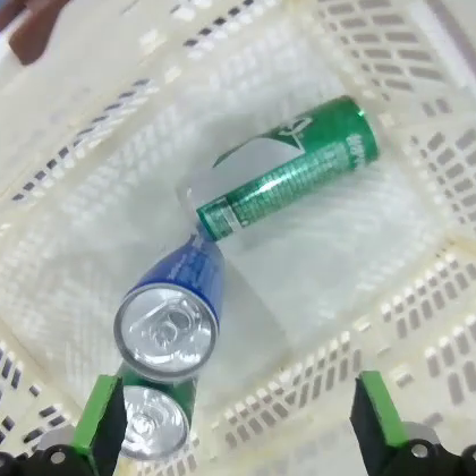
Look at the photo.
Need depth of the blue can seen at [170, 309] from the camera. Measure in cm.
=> In camera coordinates, the blue can seen at [170, 309] has a depth of 18.9cm.
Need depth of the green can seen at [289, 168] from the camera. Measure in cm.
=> In camera coordinates, the green can seen at [289, 168] has a depth of 24.9cm.
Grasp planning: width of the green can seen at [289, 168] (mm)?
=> The green can seen at [289, 168] is roughly 49mm across.
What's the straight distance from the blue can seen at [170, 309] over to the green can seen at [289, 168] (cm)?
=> A straight line from the blue can seen at [170, 309] to the green can seen at [289, 168] would be 12.2cm long.
